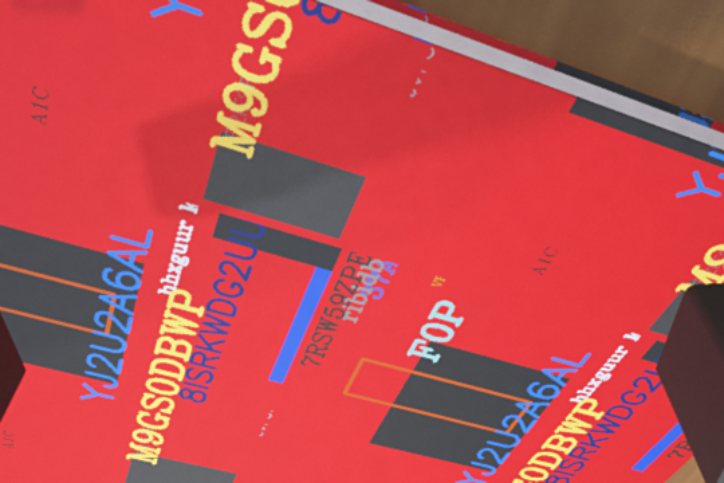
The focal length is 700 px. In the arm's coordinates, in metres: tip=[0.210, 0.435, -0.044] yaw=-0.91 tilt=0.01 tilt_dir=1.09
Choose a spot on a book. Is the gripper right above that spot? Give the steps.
Book: at (329, 243)
Going straight down, the gripper lands at: (344, 215)
Error right in the image ≈ -0.004 m
Error up in the image ≈ -0.006 m
Image right, in the arm's axes = (cos(yaw), sin(yaw)) = (cos(-0.91), sin(-0.91)) = (0.614, -0.790)
Image up, in the arm's axes = (-sin(yaw), cos(yaw)) = (0.790, 0.614)
Move = error right × image right + error up × image up = -0.004 × (0.614, -0.790) + (-0.006) × (0.790, 0.614) = (-0.007, -0.001) m
Target = tip + move = (0.210, 0.435) + (-0.007, -0.001) = (0.203, 0.434) m
Distance to move = √((-0.007)² + (-0.001)²) = 0.007 m
Lined up (within 0.02 m)? 0.007 < 0.02, so yes
